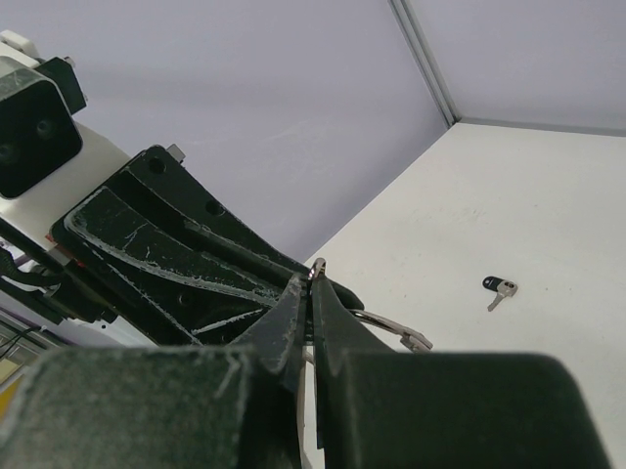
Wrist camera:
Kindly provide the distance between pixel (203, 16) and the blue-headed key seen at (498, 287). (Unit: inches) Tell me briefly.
They're about 26.8 inches apart.
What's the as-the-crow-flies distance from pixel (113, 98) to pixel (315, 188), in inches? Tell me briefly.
Looks like 17.4 inches.
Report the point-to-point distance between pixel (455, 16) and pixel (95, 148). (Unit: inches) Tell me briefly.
About 30.9 inches apart.
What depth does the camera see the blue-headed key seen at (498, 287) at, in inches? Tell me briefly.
Close to 21.4 inches.
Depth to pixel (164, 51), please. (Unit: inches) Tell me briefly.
I'd estimate 26.8 inches.
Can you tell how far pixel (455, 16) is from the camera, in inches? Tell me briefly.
29.2 inches.
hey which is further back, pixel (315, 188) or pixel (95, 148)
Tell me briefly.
The more distant is pixel (315, 188).
